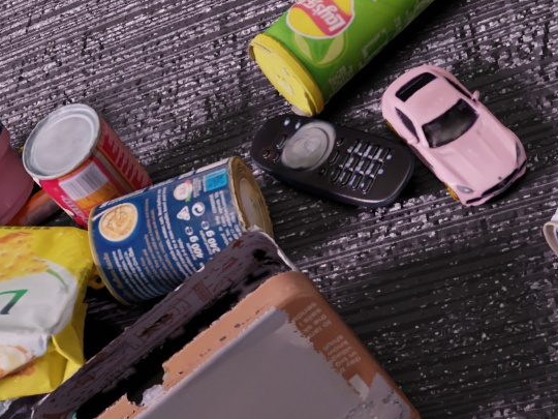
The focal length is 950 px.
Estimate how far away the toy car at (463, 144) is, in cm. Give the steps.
Opposite edges: (402, 74), (505, 190)
Physical size ≈ 10.3 cm
Apparent size = √((505 - 402)² + (190 - 74)²) = 155 px
Distance from the camera = focal length × physical size / apparent size = 950 × 10.3 / 155 = 63.1 cm
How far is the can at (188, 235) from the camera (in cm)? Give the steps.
Opposite edges: (94, 264), (265, 200)
Physical size ≈ 12.6 cm
Apparent size = √((265 - 94)² + (264 - 200)²) = 183 px
Distance from the camera = focal length × physical size / apparent size = 950 × 12.6 / 183 = 65.4 cm
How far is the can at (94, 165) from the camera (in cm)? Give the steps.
Opposite edges: (47, 114), (115, 198)
Physical size ≈ 8.0 cm
Apparent size = √((115 - 47)² + (198 - 114)²) = 108 px
Distance from the camera = focal length × physical size / apparent size = 950 × 8.0 / 108 = 70.4 cm
